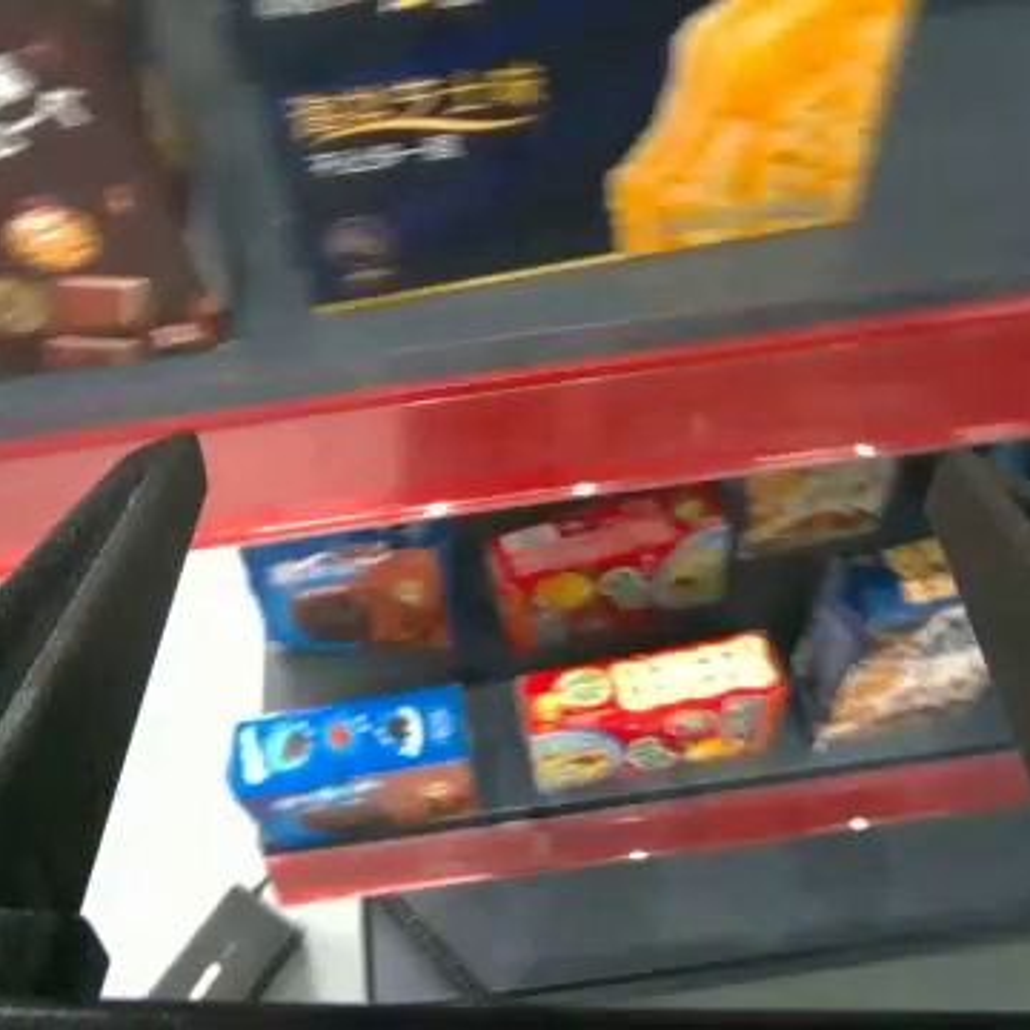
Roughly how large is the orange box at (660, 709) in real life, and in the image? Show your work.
Actual size ≈ 14.1 cm
Endpoints: (530, 734), (786, 686)
Apparent size = √((786 - 530)² + (734 - 686)²) = 260 px
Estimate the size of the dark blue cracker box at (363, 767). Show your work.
Actual size ≈ 12.7 cm
Endpoints: (234, 789), (468, 750)
Apparent size = √((468 - 234)² + (789 - 750)²) = 237 px
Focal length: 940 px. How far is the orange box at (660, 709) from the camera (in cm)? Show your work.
Distance = focal length · actual size / apparent size = 940 · 14.1 / 260 = 51.0 cm
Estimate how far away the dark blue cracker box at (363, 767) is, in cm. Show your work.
Distance = focal length · actual size / apparent size = 940 · 12.7 / 237 = 50.4 cm
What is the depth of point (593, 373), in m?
0.240
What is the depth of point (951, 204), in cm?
25.9
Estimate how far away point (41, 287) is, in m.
0.224
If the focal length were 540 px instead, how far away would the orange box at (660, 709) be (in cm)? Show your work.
Distance = focal length · actual size / apparent size = 540 · 14.1 / 260 = 29.3 cm
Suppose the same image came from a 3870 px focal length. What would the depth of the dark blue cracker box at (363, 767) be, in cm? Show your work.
Distance = focal length · actual size / apparent size = 3870 · 12.7 / 237 = 207.4 cm
